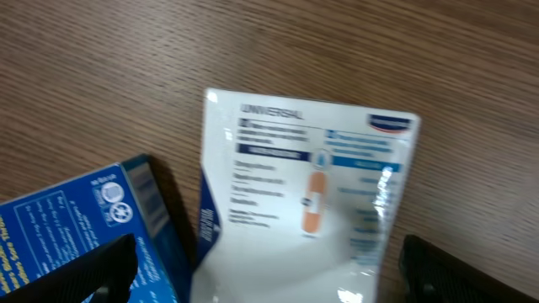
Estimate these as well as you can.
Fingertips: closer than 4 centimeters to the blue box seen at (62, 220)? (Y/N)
N
